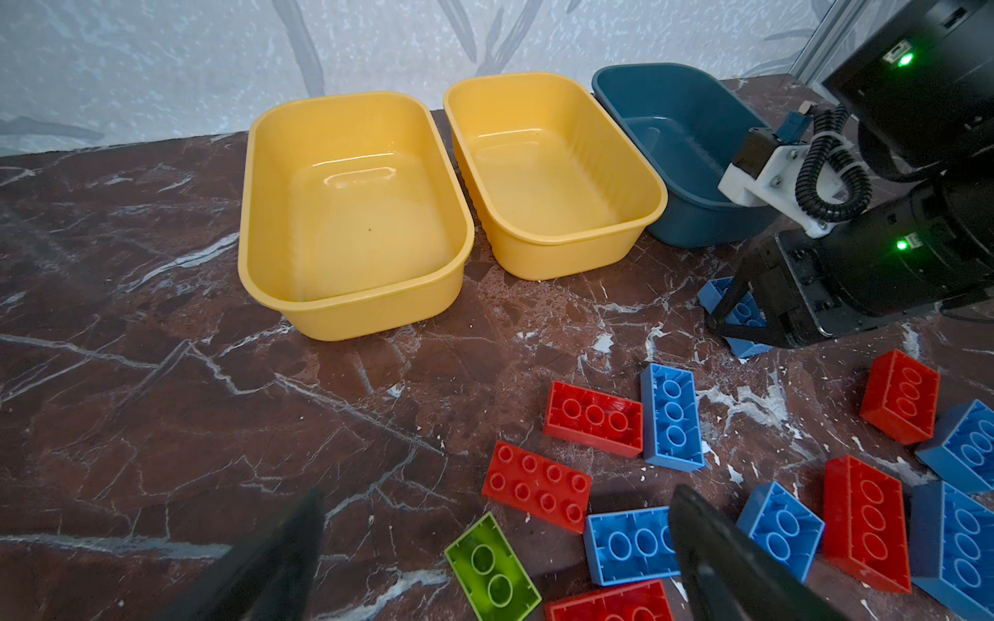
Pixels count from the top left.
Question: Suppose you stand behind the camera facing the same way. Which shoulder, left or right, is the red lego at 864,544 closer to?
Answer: right

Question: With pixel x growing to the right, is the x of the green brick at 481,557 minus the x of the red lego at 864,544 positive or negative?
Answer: negative

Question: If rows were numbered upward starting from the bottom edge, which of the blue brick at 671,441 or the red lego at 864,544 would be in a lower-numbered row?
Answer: the red lego

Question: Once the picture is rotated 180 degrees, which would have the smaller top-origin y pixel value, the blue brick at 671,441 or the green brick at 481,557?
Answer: the green brick

